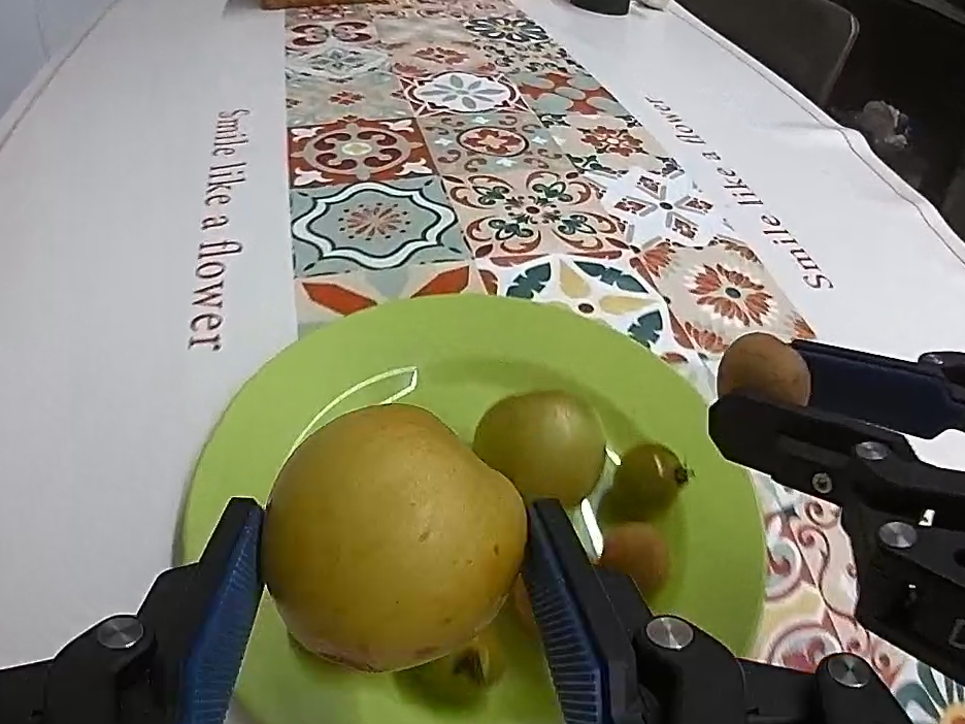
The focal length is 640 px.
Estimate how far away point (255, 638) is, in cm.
18.9
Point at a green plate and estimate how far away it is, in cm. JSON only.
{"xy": [298, 394], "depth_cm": 26.0}
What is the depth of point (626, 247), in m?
0.363
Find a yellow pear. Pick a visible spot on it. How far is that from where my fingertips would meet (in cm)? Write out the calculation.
Where the fingertips would meet: pixel (391, 516), depth ≈ 13.1 cm
Yellow pear: pixel (396, 538), depth ≈ 9.6 cm
Ahead = object depth - fingertip depth = 9.6 - 13.1 = -3.5 cm
Right of the fingertips ≈ 0.1 cm
Down from the fingertips ≈ -0.6 cm
Straight-line distance = √(ahead² + right² + down²) = √((-3.5)² + 0.1² + (-0.6)²) = 3.6 cm
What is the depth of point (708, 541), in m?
0.213
